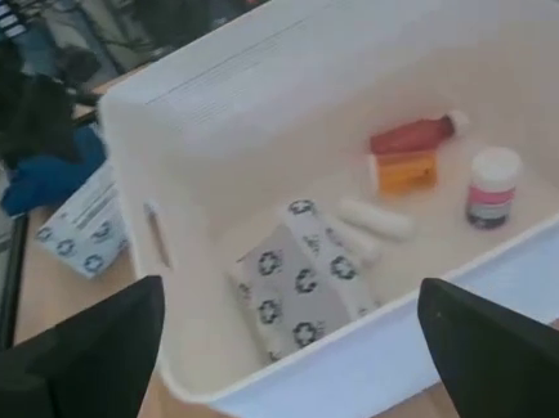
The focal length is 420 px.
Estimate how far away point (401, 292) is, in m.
0.395
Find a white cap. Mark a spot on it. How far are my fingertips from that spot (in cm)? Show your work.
Where the fingertips would meet: at (290, 304), depth ≈ 10.9 cm
White cap: at (496, 165), depth ≈ 36.0 cm
Forward = object depth − fingertip depth = 36.0 − 10.9 = 25.1 cm
Right of the fingertips ≈ 20.3 cm
Down from the fingertips ≈ -7.7 cm
Straight-line distance = √(forward² + right² + down²) = √(25.1² + 20.3² + (-7.7)²) = 33.2 cm
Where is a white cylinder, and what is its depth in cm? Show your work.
Position in the image: (389, 224)
Edges: (338, 207), (414, 232)
Size in pixels = √((414 − 338)² + (232 − 207)²) = 80 px
Actual size ≈ 8.5 cm
Distance = focal length × actual size ÷ size in pixels = 420 × 8.5 ÷ 80 = 44.6 cm
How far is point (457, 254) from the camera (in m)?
0.399
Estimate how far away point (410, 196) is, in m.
0.455
